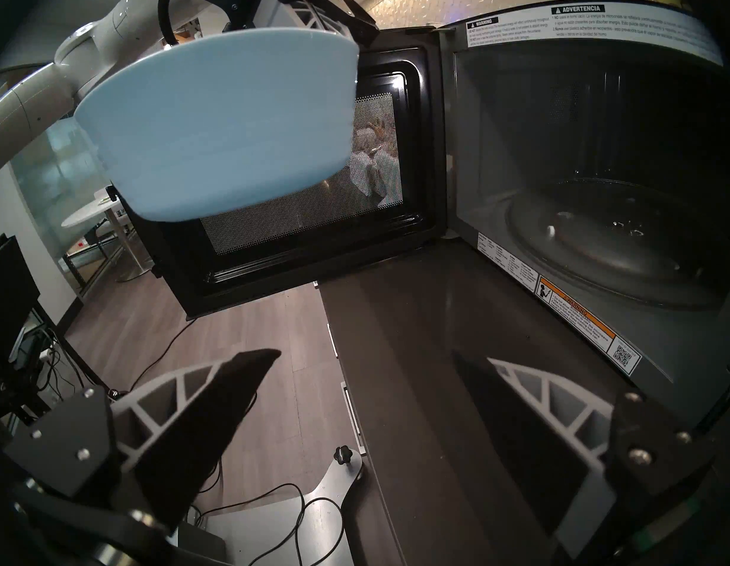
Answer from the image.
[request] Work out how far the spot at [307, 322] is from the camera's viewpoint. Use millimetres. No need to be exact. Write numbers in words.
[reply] one thousand six hundred fifty-six millimetres
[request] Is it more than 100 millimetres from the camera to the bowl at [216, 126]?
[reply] no
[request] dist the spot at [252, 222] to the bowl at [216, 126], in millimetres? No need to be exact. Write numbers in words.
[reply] three hundred twenty-three millimetres
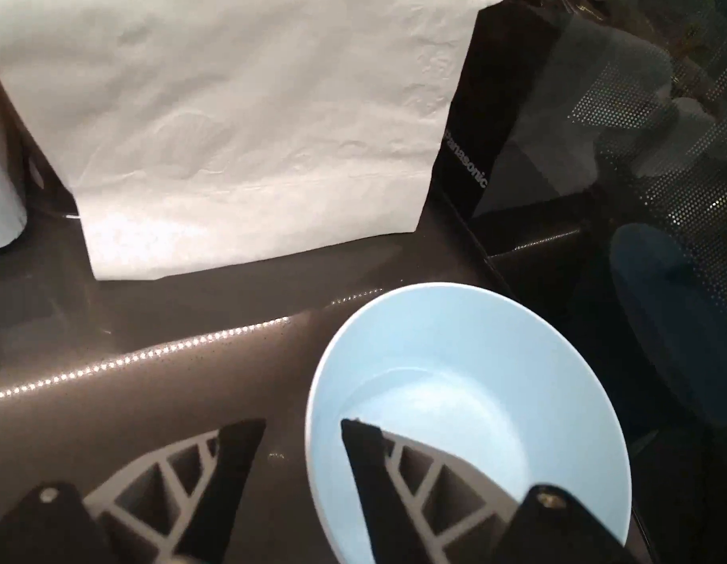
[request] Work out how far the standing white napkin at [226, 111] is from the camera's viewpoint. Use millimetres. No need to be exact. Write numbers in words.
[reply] one hundred thirty-three millimetres
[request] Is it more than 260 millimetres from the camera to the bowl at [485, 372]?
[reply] no
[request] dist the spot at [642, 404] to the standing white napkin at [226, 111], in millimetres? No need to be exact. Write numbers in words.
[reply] two hundred twenty-one millimetres
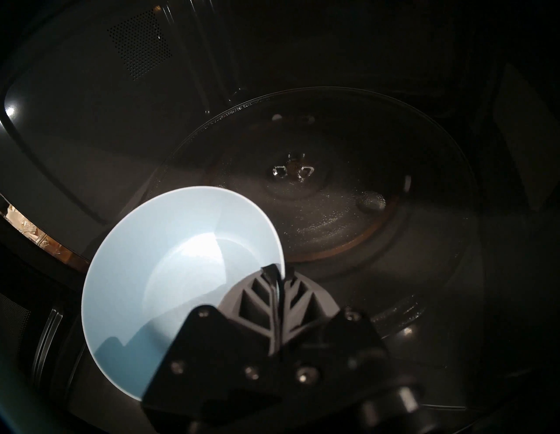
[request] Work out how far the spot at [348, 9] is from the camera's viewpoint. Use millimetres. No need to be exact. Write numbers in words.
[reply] two hundred eighteen millimetres
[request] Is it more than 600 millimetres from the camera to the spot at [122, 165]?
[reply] no
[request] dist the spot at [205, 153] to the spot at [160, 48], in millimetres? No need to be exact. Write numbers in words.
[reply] one hundred forty-three millimetres
